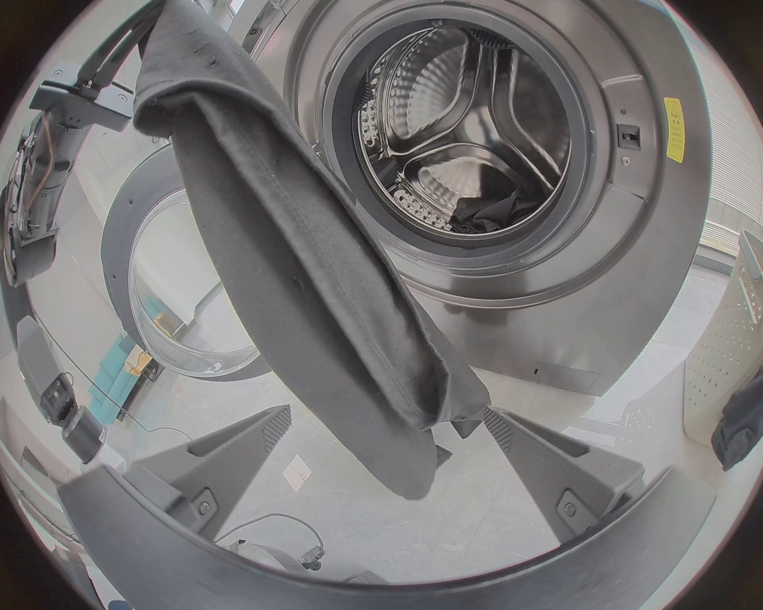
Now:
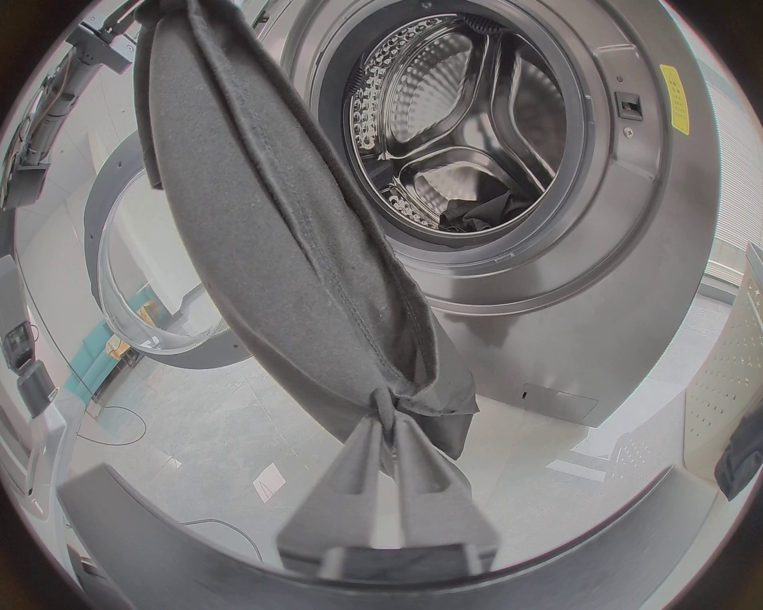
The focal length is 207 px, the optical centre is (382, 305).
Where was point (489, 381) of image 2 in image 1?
[504, 361]
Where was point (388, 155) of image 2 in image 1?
[390, 152]
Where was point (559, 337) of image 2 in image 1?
[562, 324]
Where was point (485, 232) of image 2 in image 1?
[495, 234]
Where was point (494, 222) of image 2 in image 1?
[503, 223]
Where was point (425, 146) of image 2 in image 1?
[428, 142]
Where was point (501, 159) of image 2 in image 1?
[502, 152]
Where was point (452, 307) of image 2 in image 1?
[470, 302]
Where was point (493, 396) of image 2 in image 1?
[508, 373]
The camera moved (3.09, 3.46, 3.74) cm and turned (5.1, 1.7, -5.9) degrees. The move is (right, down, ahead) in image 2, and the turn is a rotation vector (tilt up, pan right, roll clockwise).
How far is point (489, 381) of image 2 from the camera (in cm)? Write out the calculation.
Match in image 1: (504, 361)
Lens distortion: too large to triangulate
Depth ~ 33.3 cm
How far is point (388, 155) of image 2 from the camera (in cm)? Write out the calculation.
Match in image 1: (390, 152)
Lens distortion: too large to triangulate
Depth ~ 47.1 cm
